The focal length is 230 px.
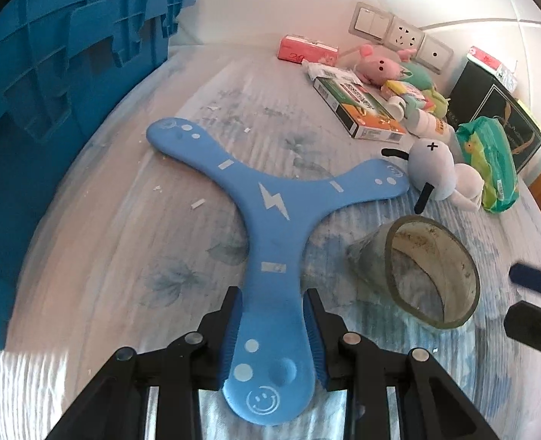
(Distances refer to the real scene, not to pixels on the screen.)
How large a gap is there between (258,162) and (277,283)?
4.67 inches

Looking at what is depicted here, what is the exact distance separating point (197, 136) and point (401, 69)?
428 millimetres

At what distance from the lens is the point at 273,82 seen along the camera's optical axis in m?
0.32

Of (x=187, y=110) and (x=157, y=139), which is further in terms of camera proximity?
(x=187, y=110)

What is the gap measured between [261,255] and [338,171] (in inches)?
4.94

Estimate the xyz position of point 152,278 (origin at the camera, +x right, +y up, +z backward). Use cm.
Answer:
(-7.9, -3.8, -13.9)

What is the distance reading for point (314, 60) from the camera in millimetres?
382

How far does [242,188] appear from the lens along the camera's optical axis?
7.14 inches

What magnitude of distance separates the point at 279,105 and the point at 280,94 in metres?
0.03

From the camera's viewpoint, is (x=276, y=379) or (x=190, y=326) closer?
(x=276, y=379)

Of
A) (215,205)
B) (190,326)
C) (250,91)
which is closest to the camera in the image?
(190,326)

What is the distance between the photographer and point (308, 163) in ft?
0.72

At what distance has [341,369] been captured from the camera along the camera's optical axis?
0.06 m

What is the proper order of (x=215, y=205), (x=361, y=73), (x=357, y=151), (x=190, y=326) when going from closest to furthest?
(x=190, y=326)
(x=215, y=205)
(x=357, y=151)
(x=361, y=73)

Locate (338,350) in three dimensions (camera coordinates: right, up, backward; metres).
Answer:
(0.024, -0.045, -0.070)

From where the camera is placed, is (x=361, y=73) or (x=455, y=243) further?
(x=361, y=73)

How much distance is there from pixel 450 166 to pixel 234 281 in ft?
0.76

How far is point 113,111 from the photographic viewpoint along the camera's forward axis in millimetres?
240

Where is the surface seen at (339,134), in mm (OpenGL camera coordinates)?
(83, 103, -260)

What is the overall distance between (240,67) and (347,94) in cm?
19.4

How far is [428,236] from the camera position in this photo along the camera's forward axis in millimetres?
148

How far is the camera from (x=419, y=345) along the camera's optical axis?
0.436 ft

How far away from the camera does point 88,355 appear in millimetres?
99
